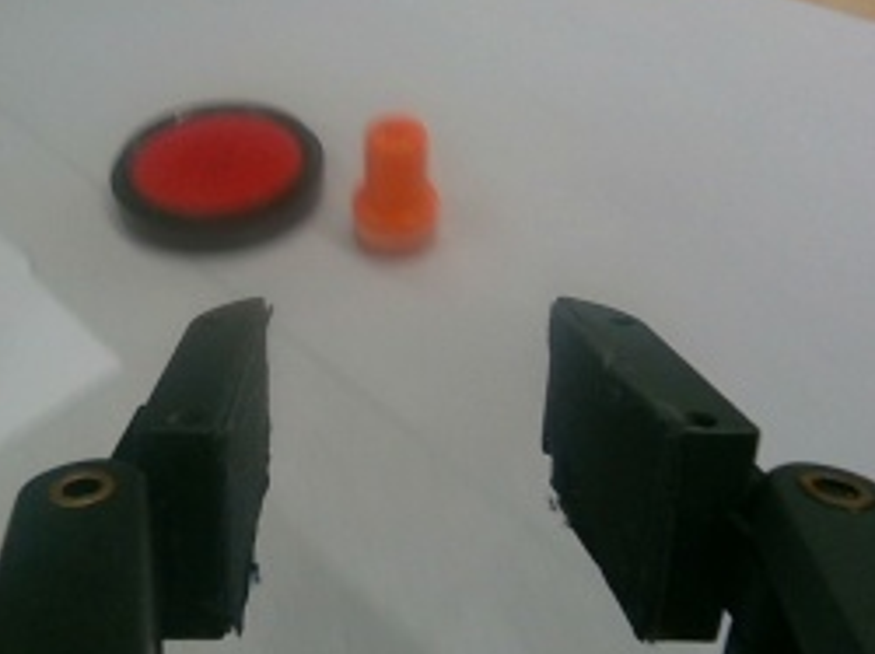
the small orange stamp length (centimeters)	4
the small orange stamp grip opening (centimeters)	2
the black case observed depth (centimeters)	24
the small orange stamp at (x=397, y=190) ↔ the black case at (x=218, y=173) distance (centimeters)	6
